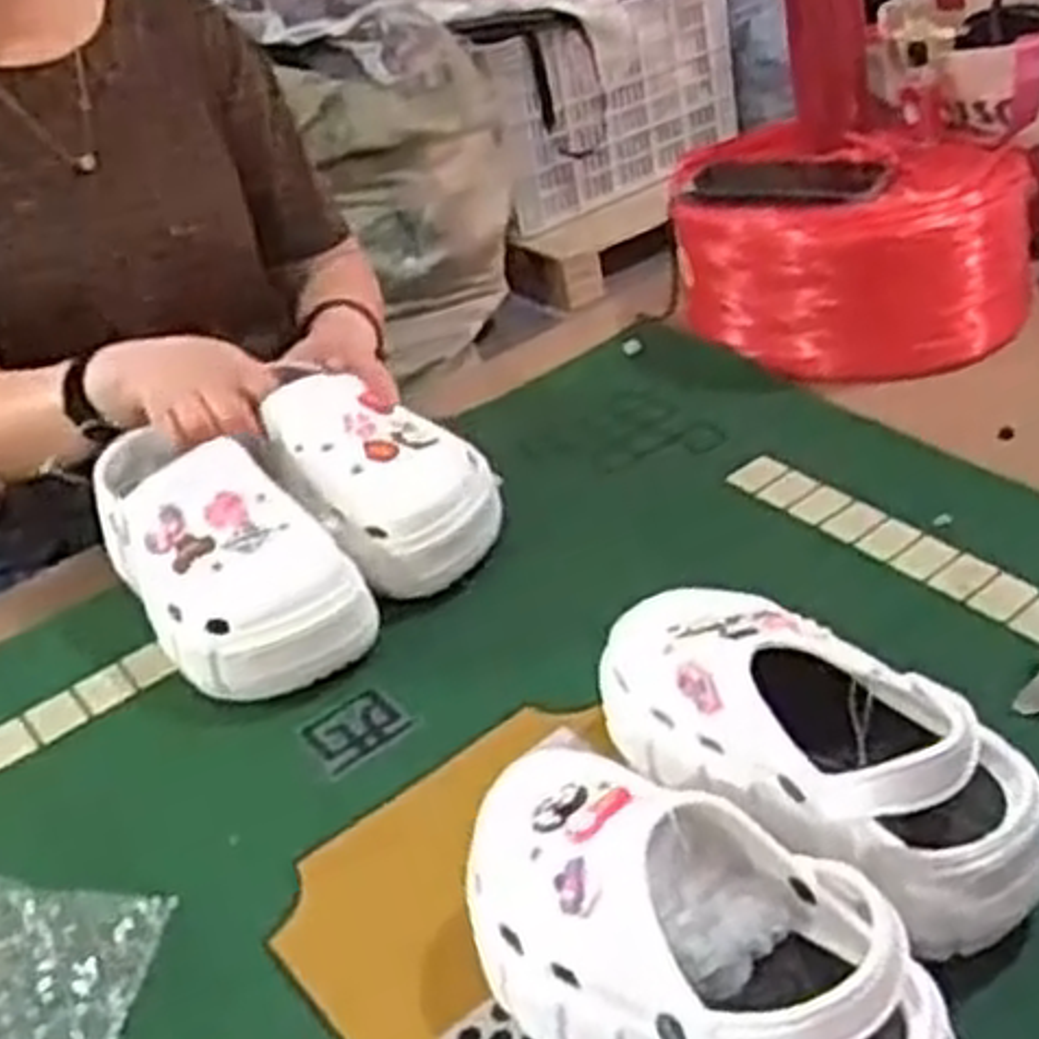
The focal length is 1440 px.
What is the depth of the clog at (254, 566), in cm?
91.0
